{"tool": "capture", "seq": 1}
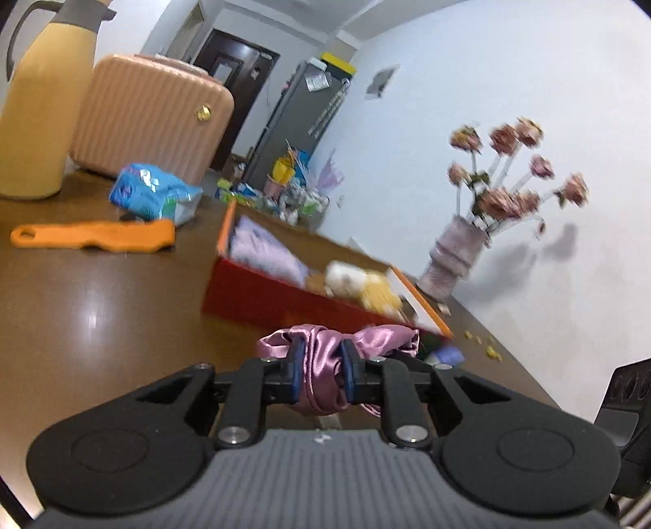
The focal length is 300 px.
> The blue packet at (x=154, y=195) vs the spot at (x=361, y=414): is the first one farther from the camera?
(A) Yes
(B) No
A
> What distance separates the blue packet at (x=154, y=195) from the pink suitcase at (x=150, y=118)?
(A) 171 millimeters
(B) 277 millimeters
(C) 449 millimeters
A
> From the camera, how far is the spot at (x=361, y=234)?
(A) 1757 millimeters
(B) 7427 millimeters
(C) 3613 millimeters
A
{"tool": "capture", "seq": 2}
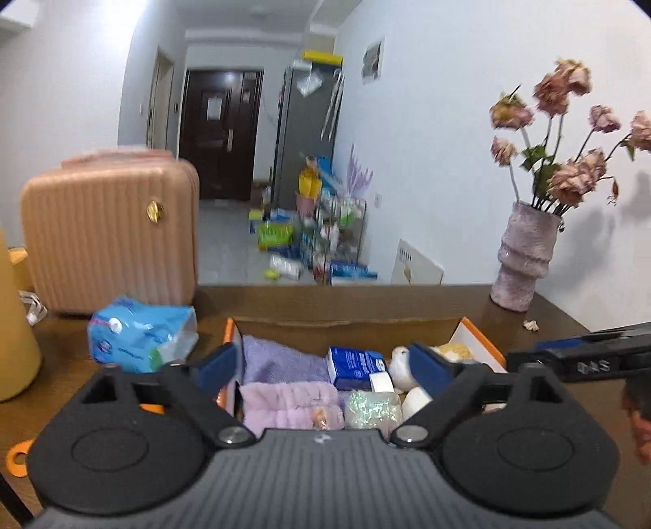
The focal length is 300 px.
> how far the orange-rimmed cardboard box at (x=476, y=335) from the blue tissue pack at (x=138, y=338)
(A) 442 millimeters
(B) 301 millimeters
A
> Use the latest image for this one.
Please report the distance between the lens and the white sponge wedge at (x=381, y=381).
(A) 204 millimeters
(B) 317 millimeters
B
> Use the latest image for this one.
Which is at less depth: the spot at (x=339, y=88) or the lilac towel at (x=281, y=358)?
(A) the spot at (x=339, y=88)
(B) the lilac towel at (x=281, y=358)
B
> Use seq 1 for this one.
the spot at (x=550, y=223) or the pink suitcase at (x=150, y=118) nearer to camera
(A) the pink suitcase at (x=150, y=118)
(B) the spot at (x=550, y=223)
A
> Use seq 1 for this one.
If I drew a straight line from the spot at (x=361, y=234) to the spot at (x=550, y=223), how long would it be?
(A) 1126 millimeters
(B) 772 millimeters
A
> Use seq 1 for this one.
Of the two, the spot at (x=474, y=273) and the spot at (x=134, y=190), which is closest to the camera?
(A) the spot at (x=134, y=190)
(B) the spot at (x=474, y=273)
A
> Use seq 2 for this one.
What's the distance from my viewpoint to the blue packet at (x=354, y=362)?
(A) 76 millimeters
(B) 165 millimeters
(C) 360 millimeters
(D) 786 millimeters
C
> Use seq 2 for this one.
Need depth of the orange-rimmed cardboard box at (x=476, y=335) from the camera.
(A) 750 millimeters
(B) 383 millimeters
B
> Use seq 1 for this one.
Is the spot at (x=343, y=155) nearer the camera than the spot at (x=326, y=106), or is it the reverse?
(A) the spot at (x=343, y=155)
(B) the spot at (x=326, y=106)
A
